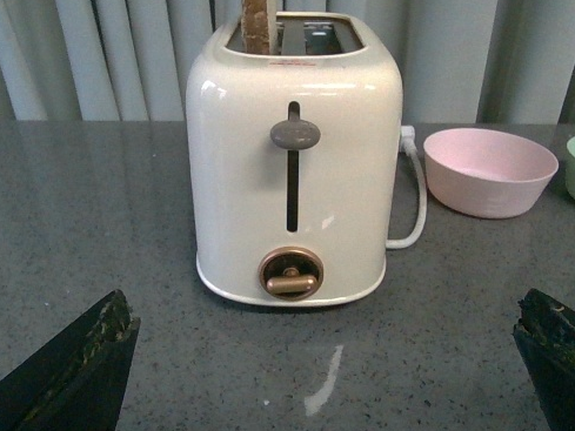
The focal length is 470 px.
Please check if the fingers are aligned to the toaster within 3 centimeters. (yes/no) yes
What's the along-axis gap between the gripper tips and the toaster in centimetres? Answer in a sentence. Ignoring sideways offset, the toaster is ahead of the fingertips along the gripper's pointing direction by 13.2 centimeters.
